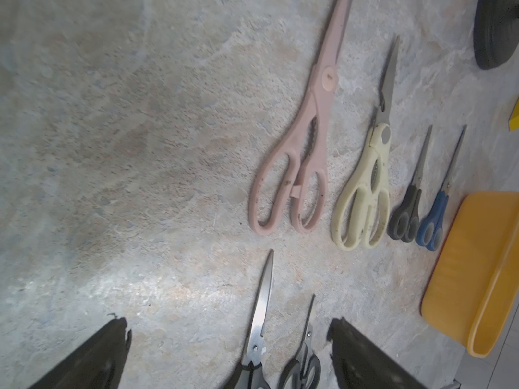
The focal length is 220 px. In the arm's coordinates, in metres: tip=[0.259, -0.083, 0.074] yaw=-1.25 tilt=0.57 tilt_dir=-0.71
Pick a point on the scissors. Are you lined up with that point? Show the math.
Scissors: at (317, 104)
Spot straight below the gripper: (186, 266)
Error right in the image ~ 0.104 m
Error up in the image ~ 0.107 m
Image right, in the arm's axes = (cos(yaw), sin(yaw)) = (cos(-1.25), sin(-1.25)) = (0.315, -0.949)
Image up, in the arm's axes = (-sin(yaw), cos(yaw)) = (0.949, 0.315)
Move = error right * image right + error up * image up = 0.104 * (0.315, -0.949) + 0.107 * (0.949, 0.315) = (0.134, -0.065) m
Goal = tip + move = (0.259, -0.083) + (0.134, -0.065) = (0.393, -0.148) m
Distance to move = sqrt(0.134**2 + (-0.065)**2) = 0.149 m
Lined up (within 0.02 m)? 0.149 >= 0.02, so no
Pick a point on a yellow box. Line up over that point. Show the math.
Yellow box: at (472, 257)
Spot straight below the gripper: (186, 266)
Error right in the image ~ 0.418 m
Error up in the image ~ -0.064 m, ignoring height (the point only appears above the landing spot because of the viewpoint)
Image right, in the arm's axes = (cos(yaw), sin(yaw)) = (cos(-1.25), sin(-1.25)) = (0.315, -0.949)
Image up, in the arm's axes = (-sin(yaw), cos(yaw)) = (0.949, 0.315)
Move = error right * image right + error up * image up = 0.418 * (0.315, -0.949) + (-0.064) * (0.949, 0.315) = (0.071, -0.417) m
Goal = tip + move = (0.259, -0.083) + (0.071, -0.417) = (0.330, -0.500) m
Distance to move = sqrt(0.071**2 + (-0.417)**2) = 0.423 m
Lined up to begin with (within 0.02 m)? 0.423 >= 0.02, so no
